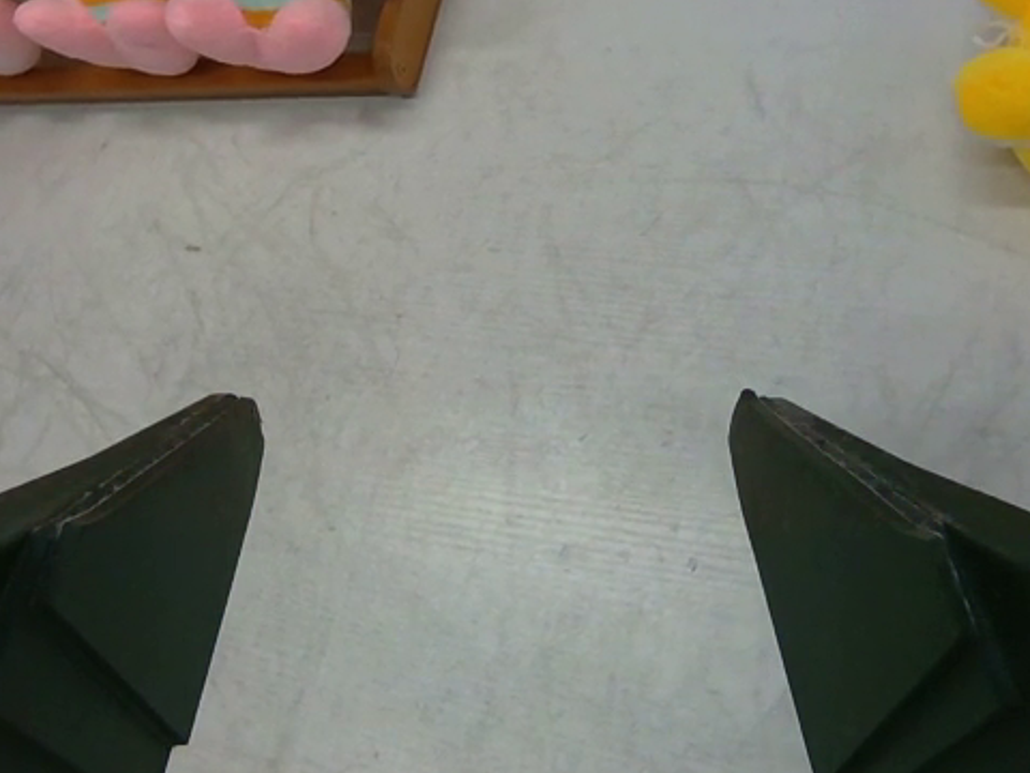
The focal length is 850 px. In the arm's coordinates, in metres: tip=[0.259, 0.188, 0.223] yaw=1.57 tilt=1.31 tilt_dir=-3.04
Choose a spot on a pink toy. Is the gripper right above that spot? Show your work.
Pink toy: pixel (269, 7)
Spot straight below the gripper: (669, 557)
Error right in the image ≈ -0.172 m
Error up in the image ≈ 0.271 m
Image right, in the arm's axes = (cos(yaw), sin(yaw)) = (cos(1.57), sin(1.57)) = (0.001, 1.000)
Image up, in the arm's axes = (-sin(yaw), cos(yaw)) = (-1.000, 0.001)
Move = error right × image right + error up × image up = -0.172 × (0.001, 1.000) + 0.271 × (-1.000, 0.001) = (-0.271, -0.172) m
Target = tip + move = (0.259, 0.188) + (-0.271, -0.172) = (-0.012, 0.016) m
Length of the move = √((-0.271)² + (-0.172)²) = 0.321 m
Lined up (within 0.02 m)? 0.321 ≥ 0.02, so no
